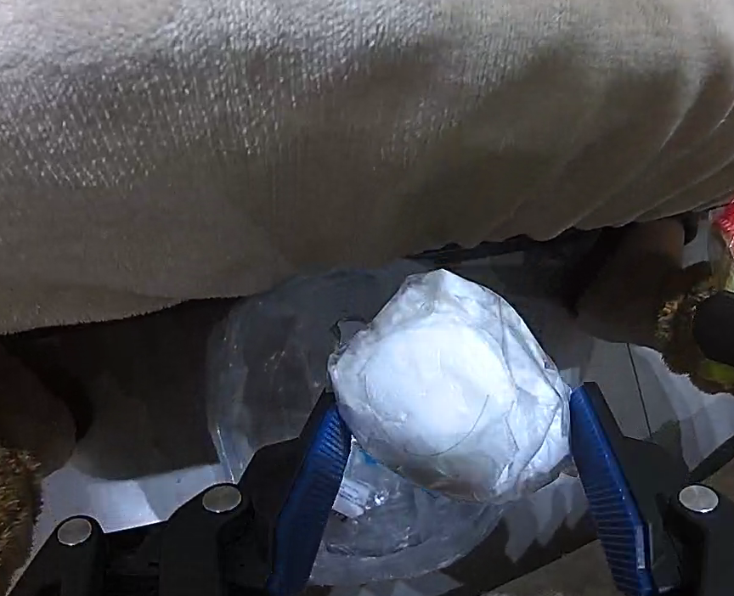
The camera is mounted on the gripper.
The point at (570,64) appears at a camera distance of 10.0 centimetres.
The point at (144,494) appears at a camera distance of 45.7 centimetres.
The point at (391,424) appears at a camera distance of 9.7 centimetres.
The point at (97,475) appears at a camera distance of 45.0 centimetres.
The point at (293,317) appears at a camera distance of 43.8 centimetres.
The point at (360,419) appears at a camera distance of 10.3 centimetres.
